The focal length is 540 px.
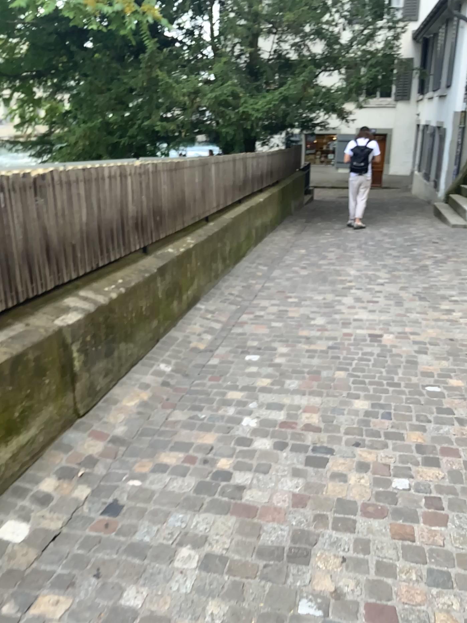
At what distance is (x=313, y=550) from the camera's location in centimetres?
193

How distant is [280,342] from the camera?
4034 millimetres

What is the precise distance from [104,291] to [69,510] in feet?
4.39

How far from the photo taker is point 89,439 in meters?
2.67

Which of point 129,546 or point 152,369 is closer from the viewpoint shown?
point 129,546

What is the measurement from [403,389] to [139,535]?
5.97 ft

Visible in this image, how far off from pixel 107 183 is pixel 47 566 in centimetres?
218

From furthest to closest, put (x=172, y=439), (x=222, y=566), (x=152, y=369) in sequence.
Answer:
(x=152, y=369)
(x=172, y=439)
(x=222, y=566)

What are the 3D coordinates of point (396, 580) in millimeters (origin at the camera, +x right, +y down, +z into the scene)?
(541, 894, 1789)

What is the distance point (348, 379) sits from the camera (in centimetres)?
335

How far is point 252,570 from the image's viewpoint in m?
1.84

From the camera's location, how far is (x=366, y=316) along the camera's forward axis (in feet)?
15.0

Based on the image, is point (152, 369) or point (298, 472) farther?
point (152, 369)

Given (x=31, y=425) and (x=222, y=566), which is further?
(x=31, y=425)

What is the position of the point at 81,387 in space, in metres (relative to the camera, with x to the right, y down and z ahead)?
(-0.80, 0.40, 2.84)

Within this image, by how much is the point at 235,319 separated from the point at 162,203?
1.14m

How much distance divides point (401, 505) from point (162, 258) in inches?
103

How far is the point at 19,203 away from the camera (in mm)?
2424

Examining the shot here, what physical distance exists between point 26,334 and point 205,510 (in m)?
1.10

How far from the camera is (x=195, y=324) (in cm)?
448

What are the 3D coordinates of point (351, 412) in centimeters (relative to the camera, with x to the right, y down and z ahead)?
(64, 55, 293)

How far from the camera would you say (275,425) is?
2.82 metres

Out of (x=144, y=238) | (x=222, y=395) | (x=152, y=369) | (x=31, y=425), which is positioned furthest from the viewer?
(x=144, y=238)
